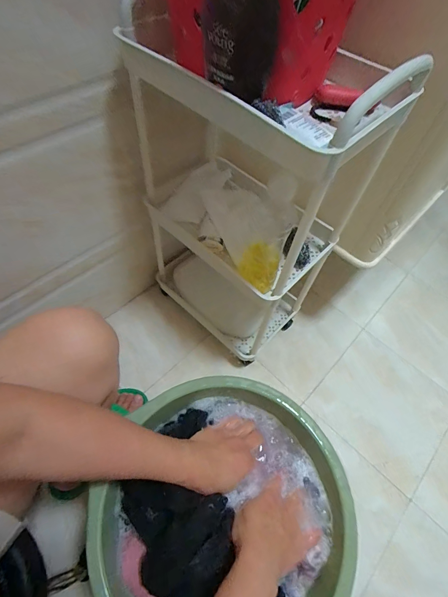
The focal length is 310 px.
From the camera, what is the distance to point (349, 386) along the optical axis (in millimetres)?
817

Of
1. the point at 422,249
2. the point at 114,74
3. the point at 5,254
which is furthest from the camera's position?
the point at 422,249

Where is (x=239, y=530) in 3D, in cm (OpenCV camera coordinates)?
(1.9, 28.2, 38.0)

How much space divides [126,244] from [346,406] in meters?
0.678

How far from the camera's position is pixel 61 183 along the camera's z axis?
0.532 metres

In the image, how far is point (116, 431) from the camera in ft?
1.124

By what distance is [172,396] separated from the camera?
449 millimetres

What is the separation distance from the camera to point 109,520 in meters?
0.407

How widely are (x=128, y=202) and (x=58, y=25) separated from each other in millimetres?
307

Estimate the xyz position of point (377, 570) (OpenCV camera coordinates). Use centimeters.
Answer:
(30.5, 54.0, 62.2)

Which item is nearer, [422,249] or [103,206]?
[103,206]

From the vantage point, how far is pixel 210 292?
0.825 meters

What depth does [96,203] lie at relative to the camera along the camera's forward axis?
1.980ft

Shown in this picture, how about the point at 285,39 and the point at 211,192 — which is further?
the point at 211,192

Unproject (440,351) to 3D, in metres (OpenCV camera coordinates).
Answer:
(0.612, 0.151, 0.887)

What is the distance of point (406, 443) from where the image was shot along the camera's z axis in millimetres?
754

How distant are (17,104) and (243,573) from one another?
2.051ft

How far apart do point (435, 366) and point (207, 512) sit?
2.531ft

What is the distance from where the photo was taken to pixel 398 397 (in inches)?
31.77

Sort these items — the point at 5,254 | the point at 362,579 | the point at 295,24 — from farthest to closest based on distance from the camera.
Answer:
the point at 362,579 > the point at 5,254 > the point at 295,24

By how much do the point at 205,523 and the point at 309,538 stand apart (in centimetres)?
13.9

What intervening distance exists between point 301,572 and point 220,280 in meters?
0.584

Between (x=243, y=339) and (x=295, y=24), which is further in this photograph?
(x=243, y=339)
